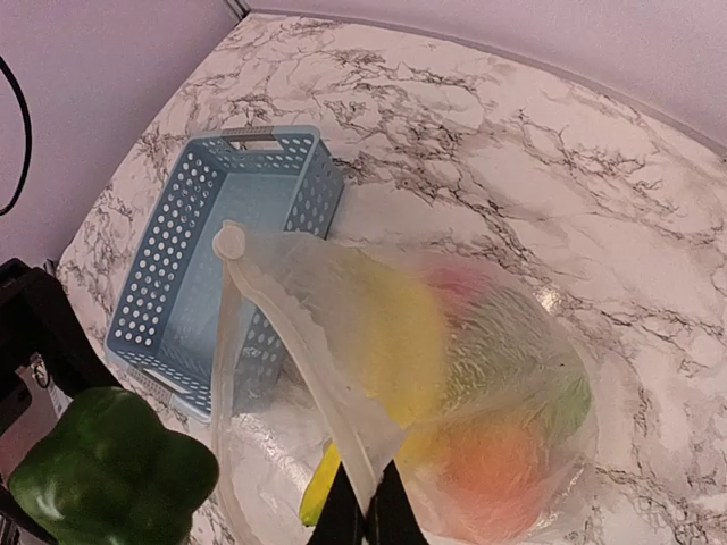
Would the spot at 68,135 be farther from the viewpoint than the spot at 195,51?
Nope.

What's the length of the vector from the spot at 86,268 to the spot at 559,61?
About 82.0 centimeters.

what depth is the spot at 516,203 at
About 35.0 centimeters.

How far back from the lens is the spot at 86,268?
About 61.4 centimeters.

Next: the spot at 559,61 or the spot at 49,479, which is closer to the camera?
The spot at 49,479.

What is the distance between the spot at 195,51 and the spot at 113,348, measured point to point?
About 69.0 centimeters.

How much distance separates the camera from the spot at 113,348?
About 39.4 centimeters.

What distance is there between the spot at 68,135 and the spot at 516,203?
About 81.8 centimeters.

